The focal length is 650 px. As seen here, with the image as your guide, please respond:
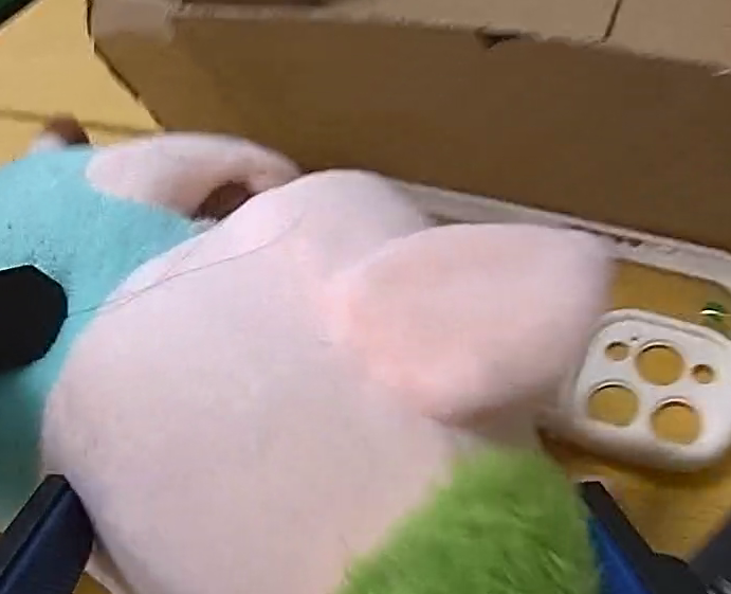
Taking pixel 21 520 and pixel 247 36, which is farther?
pixel 247 36

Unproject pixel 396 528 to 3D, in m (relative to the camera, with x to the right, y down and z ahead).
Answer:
(0.005, 0.033, 0.088)

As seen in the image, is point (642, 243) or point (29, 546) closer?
point (29, 546)

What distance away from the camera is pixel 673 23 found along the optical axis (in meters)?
0.282

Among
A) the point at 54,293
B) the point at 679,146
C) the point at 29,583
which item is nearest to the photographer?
the point at 29,583

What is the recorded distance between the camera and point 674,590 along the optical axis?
0.077 metres

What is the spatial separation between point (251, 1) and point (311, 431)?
0.270 metres

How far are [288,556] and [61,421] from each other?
47mm

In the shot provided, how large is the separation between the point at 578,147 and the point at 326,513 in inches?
5.38

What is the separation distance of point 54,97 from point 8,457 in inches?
13.04

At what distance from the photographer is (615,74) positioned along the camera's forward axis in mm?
152

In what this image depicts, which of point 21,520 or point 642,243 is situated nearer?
point 21,520

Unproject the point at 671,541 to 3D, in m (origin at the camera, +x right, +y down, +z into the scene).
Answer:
(0.077, 0.061, 0.142)

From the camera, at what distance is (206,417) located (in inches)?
3.82

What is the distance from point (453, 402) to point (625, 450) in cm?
8.6

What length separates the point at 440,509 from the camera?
0.089 metres

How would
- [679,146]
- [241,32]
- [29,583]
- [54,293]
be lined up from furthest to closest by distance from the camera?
[241,32] > [679,146] > [54,293] > [29,583]

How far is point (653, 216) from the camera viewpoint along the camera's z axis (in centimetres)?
19.2

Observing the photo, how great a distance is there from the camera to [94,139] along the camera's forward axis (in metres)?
0.322

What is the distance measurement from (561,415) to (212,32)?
16.1 centimetres

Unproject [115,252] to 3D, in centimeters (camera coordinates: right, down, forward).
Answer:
(-5.0, -0.9, 12.5)

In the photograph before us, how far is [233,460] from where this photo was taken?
0.094 m

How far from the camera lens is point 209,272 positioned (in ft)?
0.364
